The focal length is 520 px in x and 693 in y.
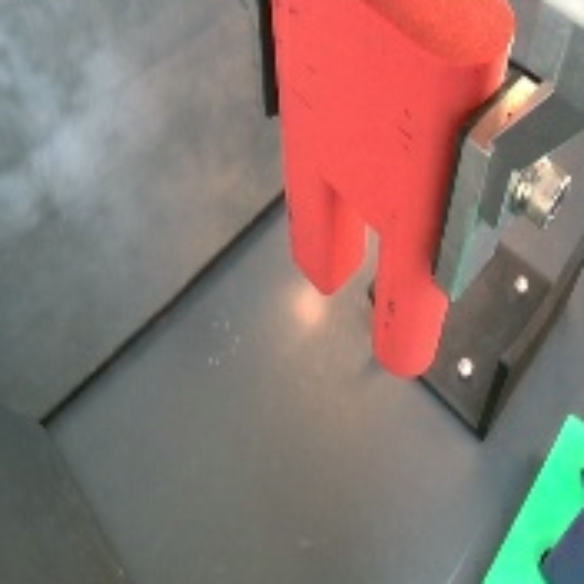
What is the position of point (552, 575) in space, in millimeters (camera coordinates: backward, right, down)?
(-250, 129, 106)

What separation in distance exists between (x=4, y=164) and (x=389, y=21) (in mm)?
335

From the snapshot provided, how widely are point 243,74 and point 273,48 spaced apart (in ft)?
0.971

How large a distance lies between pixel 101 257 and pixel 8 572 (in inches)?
6.62

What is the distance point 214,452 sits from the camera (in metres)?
0.360

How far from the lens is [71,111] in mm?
385

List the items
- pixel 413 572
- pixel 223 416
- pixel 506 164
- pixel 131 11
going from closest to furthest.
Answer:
pixel 506 164, pixel 413 572, pixel 223 416, pixel 131 11

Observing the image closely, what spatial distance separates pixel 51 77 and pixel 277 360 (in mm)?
222

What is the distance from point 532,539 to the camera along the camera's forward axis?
0.876ft

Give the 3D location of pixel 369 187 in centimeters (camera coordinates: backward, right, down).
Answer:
(-14.5, 2.2, -2.2)

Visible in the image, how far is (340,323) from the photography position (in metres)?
0.400

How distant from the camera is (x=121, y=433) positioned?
373mm

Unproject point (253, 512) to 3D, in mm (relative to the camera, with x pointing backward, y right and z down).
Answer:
(-339, -24, 106)

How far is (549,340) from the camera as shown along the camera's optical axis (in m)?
0.377

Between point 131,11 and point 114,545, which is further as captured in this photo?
point 131,11

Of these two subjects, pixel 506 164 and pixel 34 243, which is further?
pixel 34 243

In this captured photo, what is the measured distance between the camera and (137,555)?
1.093 feet

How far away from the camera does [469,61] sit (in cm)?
10.4

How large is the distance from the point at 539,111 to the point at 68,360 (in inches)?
14.04

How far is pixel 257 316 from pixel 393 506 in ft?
0.488

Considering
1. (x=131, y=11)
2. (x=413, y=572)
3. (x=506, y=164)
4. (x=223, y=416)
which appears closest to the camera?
(x=506, y=164)

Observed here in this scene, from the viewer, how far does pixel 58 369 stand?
1.238 ft

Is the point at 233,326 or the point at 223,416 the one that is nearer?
the point at 223,416
